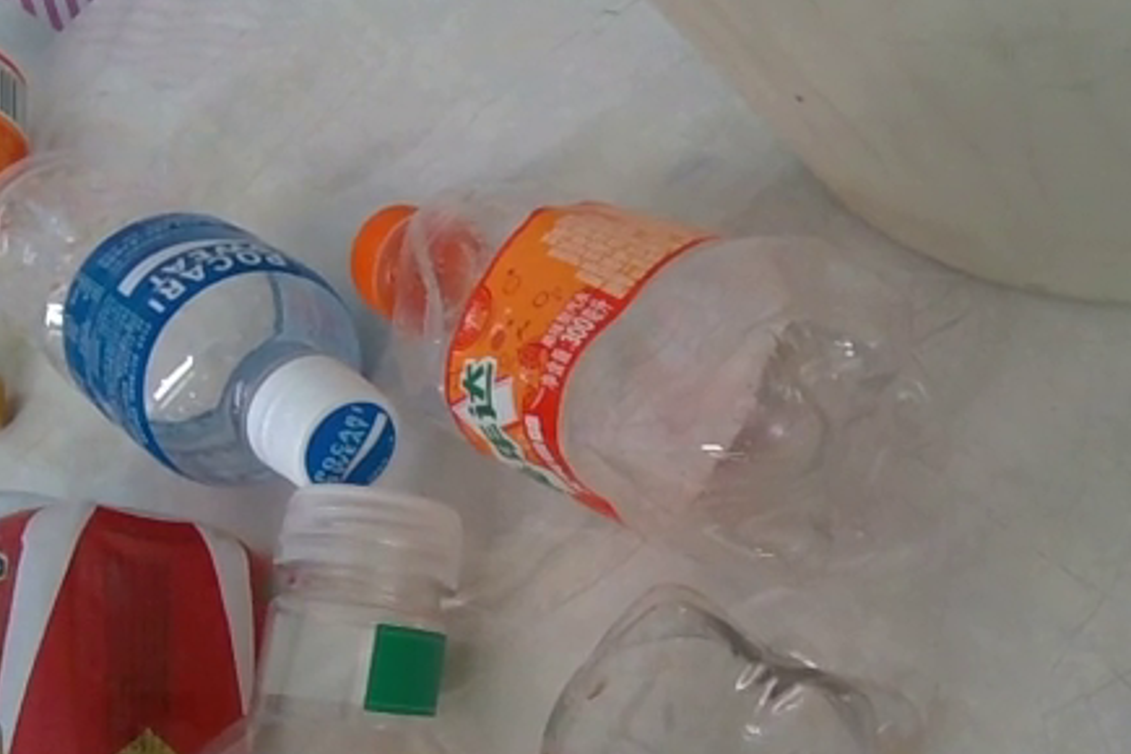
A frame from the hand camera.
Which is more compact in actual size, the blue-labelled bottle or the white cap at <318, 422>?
the white cap
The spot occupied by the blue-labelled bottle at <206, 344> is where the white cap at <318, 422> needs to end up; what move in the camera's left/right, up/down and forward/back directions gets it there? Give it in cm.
3.1 cm left, then 2.0 cm up, then 1.0 cm forward
